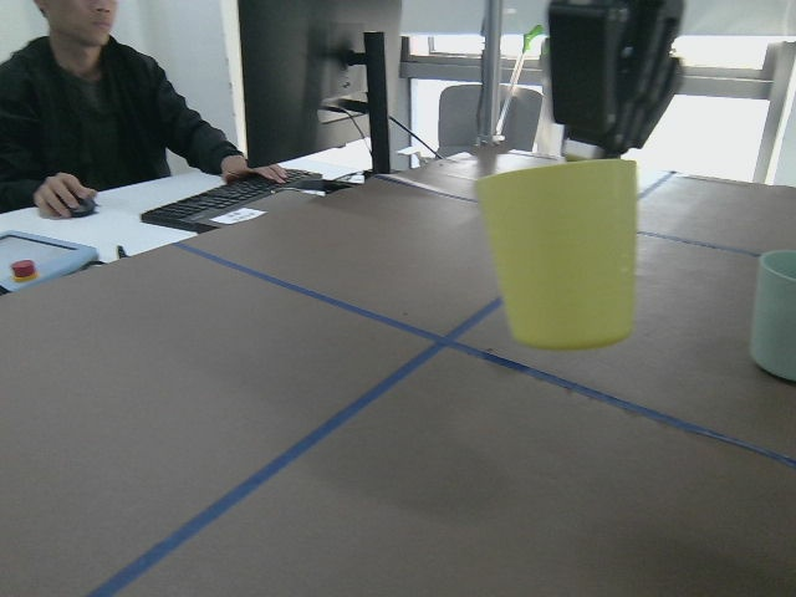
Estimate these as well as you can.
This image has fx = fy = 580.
Please work out how wide the yellow cup seen at (560, 220) is. Roughly is fine. Tell me briefly.
=> Around 70 mm, I'd say.
What depth would a depth sensor at the camera report for the yellow cup seen at (560, 220)? Roughly is fine. Tell me briefly.
=> Looks like 272 mm.
Camera distance of the green cup seen at (775, 295)? Roughly is fine. Tell me briefly.
=> Close to 419 mm.
